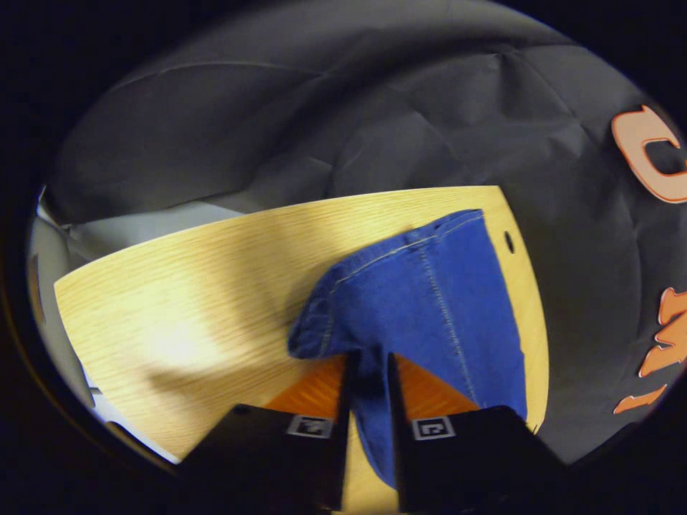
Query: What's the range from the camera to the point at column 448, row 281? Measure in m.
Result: Around 0.243 m.
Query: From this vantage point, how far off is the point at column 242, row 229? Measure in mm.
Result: 147 mm from the camera.
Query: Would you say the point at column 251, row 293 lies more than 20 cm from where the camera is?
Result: No.
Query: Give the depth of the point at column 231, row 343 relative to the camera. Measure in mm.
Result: Somewhere near 120 mm.
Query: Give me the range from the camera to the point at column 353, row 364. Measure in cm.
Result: 12.2 cm.
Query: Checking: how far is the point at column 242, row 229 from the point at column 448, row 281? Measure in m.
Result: Approximately 0.220 m.
